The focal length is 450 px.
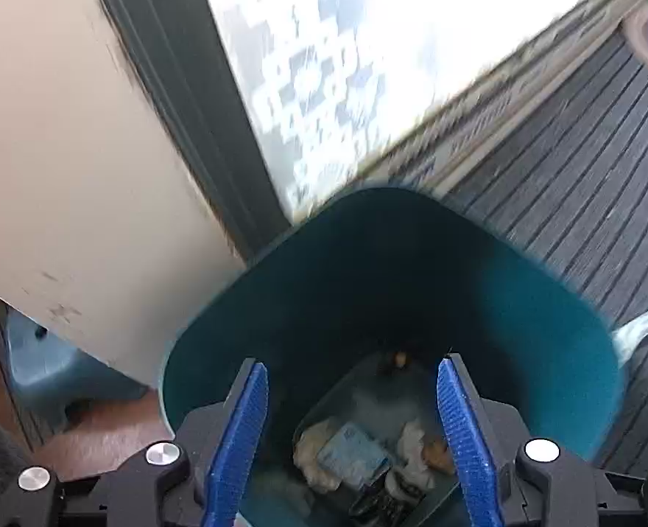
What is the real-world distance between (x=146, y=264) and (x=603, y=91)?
820 mm

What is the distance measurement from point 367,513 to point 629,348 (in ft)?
0.989

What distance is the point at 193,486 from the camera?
0.238 ft

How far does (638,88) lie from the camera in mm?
679

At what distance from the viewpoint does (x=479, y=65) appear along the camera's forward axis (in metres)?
0.517

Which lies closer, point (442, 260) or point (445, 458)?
point (442, 260)

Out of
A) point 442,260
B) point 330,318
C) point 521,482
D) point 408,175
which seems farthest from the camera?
point 408,175

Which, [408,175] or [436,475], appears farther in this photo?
[408,175]

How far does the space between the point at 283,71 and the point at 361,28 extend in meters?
0.082

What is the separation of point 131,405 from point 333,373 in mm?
446

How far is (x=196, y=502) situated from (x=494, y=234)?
0.797 ft

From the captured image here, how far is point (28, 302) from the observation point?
0.754 ft

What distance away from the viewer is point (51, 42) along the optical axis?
154mm

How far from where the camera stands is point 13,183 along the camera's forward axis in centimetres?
18.2

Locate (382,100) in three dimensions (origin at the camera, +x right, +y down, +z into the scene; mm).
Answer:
(57, -162, 429)

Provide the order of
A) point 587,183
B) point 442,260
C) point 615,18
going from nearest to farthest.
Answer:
point 442,260 → point 587,183 → point 615,18

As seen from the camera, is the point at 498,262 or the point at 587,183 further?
the point at 587,183

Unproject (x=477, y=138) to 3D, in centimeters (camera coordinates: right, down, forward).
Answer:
(21.6, -17.7, 59.8)

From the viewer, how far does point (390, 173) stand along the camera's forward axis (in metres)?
0.519

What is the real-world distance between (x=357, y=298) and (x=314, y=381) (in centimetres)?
12.8

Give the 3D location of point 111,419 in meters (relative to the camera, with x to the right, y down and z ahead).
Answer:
(-0.385, 0.282, 0.718)

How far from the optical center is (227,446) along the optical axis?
8.3 centimetres

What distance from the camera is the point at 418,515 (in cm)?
41.5
